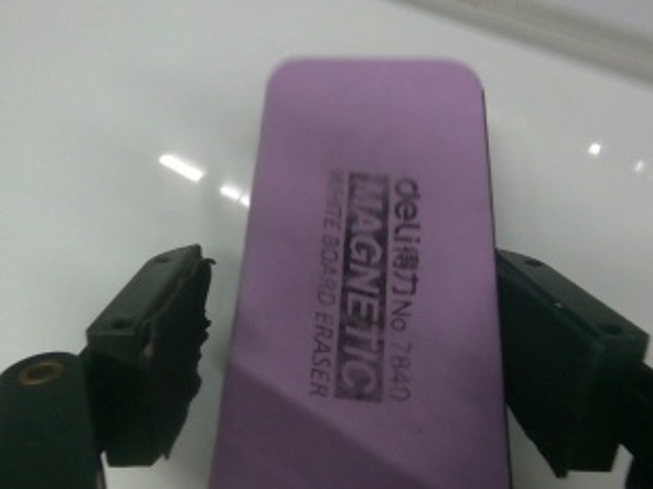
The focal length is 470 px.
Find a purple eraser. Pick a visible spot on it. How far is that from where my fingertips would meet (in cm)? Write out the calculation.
Where the fingertips would meet: pixel (330, 283), depth ≈ 11.2 cm
Purple eraser: pixel (361, 419), depth ≈ 8.3 cm
Ahead = object depth - fingertip depth = 8.3 - 11.2 = -2.9 cm
Right of the fingertips ≈ 0.3 cm
Down from the fingertips ≈ 2.3 cm
Straight-line distance = sqrt(ahead^2 + right^2 + down^2) = sqrt((-2.9)^2 + 0.3^2 + 2.3^2) = 3.7 cm
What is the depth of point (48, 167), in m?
0.140
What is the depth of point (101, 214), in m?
0.132
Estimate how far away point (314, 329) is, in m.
0.090
